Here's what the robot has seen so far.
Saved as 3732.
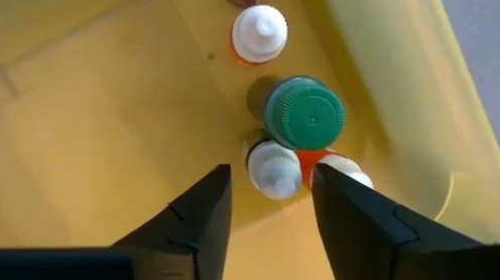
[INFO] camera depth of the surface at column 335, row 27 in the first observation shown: 126 millimeters
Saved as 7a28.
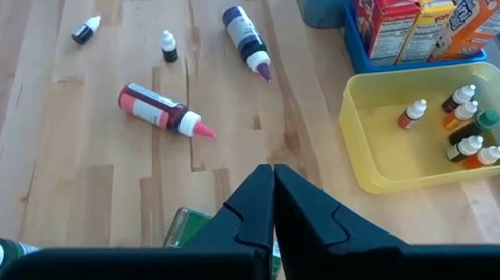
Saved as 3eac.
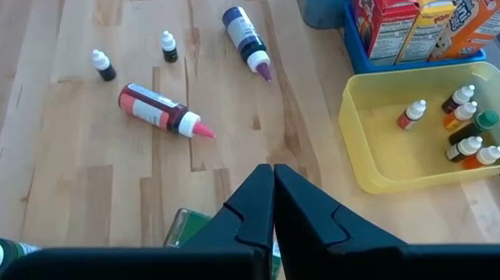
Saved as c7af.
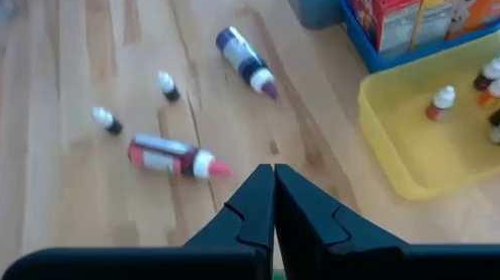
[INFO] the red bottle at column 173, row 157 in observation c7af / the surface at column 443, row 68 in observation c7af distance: 306 millimeters
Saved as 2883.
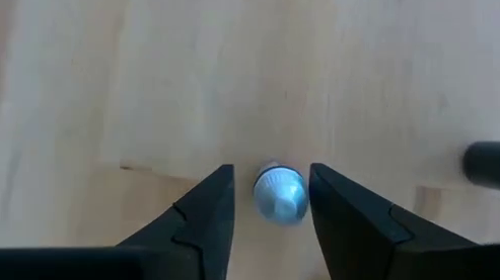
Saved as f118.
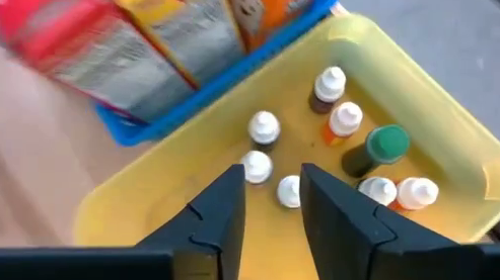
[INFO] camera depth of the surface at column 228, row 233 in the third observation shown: 63 millimeters
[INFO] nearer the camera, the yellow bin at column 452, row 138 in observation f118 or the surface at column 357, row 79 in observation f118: the yellow bin at column 452, row 138 in observation f118
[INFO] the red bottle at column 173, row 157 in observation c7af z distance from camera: 355 millimeters
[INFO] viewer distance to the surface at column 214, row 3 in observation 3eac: 487 millimeters
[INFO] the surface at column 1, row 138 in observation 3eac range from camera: 380 millimeters
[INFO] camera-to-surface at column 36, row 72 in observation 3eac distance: 421 millimeters
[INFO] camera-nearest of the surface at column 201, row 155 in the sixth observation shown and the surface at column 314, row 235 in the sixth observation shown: the surface at column 314, row 235 in the sixth observation shown
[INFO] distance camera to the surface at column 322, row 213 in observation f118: 84 millimeters
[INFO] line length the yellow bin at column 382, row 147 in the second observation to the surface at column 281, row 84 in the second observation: 147 millimeters
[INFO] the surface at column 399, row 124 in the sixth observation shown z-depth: 212 millimeters
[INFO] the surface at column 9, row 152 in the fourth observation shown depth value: 425 millimeters
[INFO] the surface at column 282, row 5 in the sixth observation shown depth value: 179 millimeters
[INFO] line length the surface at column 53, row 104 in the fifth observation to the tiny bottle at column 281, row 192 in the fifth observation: 101 millimeters
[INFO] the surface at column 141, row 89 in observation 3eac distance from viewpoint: 379 millimeters
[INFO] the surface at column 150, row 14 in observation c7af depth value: 494 millimeters
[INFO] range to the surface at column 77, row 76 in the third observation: 421 millimeters
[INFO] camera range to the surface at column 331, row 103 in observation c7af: 392 millimeters
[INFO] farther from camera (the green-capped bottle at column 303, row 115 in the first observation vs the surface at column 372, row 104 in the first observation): the surface at column 372, row 104 in the first observation
